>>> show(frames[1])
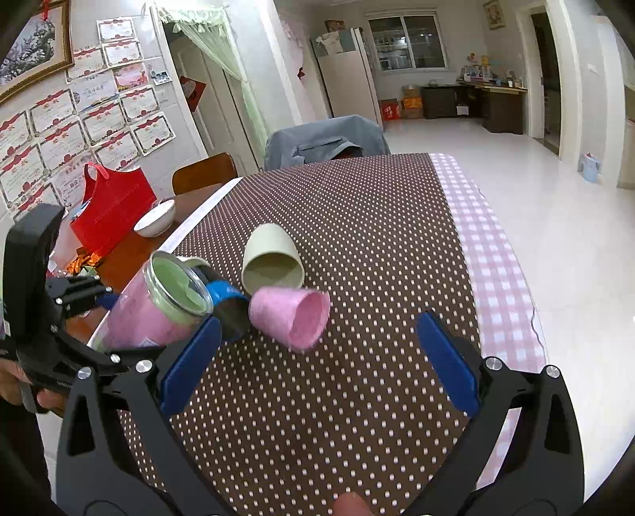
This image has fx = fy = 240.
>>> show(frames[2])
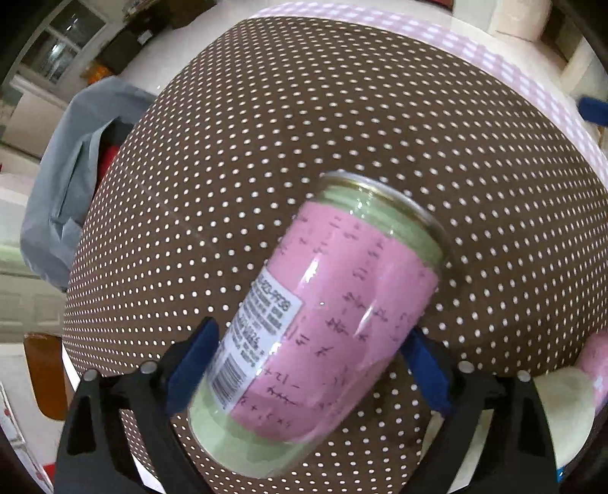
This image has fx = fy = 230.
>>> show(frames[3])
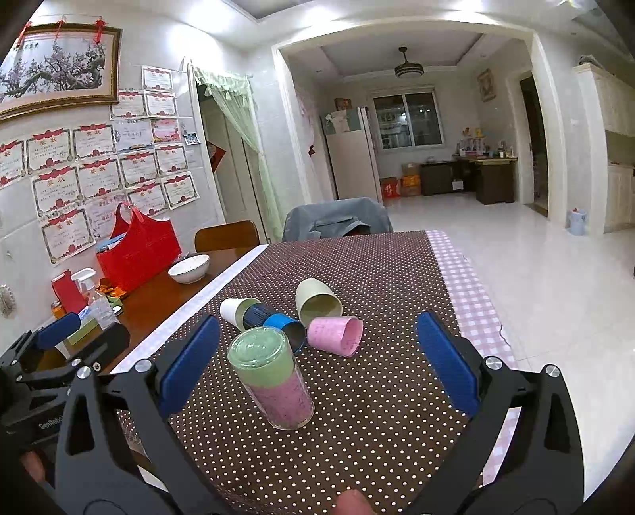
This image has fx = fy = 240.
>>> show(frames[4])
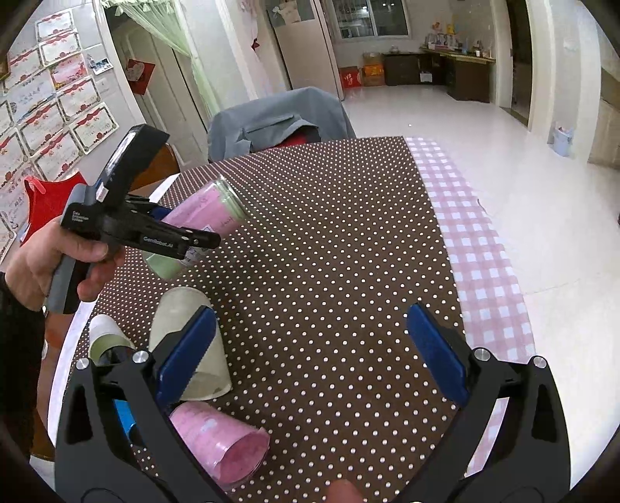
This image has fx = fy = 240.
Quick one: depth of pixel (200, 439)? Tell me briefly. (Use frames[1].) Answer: Pixel (200, 439) is at a depth of 17.6 cm.
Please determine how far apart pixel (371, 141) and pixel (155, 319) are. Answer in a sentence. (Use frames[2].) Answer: The vector from pixel (371, 141) to pixel (155, 319) has a length of 24.0 cm.
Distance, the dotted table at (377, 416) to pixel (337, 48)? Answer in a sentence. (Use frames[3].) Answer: The vector from the dotted table at (377, 416) to pixel (337, 48) has a length of 380.7 cm.
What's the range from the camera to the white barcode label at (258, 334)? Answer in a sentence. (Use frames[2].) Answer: The white barcode label at (258, 334) is at a depth of 8.2 cm.
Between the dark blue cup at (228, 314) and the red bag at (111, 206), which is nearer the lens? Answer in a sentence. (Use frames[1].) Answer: Of the two, the red bag at (111, 206) and the dark blue cup at (228, 314), the one nearest the camera is the dark blue cup.
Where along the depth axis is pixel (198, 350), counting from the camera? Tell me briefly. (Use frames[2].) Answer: Pixel (198, 350) lies at roughly 8.8 cm from the camera.
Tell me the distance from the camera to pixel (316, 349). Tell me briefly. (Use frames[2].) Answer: The depth of pixel (316, 349) is 7.5 cm.
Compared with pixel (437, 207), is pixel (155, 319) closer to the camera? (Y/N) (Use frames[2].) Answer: N
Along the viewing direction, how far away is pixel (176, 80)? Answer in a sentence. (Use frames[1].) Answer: Relative to the camera, pixel (176, 80) sits at a depth of 114.1 cm.
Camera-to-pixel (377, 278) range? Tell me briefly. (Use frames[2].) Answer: The distance from the camera to pixel (377, 278) is 7.7 cm.
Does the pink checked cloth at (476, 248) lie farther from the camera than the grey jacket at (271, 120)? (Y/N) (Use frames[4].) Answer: N
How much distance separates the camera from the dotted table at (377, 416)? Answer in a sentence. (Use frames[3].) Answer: Seen from the camera, the dotted table at (377, 416) lies at a depth of 24.0 cm.
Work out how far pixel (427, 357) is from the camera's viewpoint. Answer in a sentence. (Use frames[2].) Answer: The estimated depth of pixel (427, 357) from the camera is 8.2 cm.
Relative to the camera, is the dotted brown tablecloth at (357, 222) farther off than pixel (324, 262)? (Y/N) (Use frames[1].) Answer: Y
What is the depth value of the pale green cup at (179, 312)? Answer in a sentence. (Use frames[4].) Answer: The distance from the camera to the pale green cup at (179, 312) is 18.5 cm.
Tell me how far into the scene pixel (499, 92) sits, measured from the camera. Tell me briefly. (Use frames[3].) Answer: The depth at pixel (499, 92) is 249.5 cm.
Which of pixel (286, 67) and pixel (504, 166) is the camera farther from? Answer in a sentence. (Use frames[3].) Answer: Measured from the camera, the farther of pixel (286, 67) and pixel (504, 166) is pixel (504, 166).
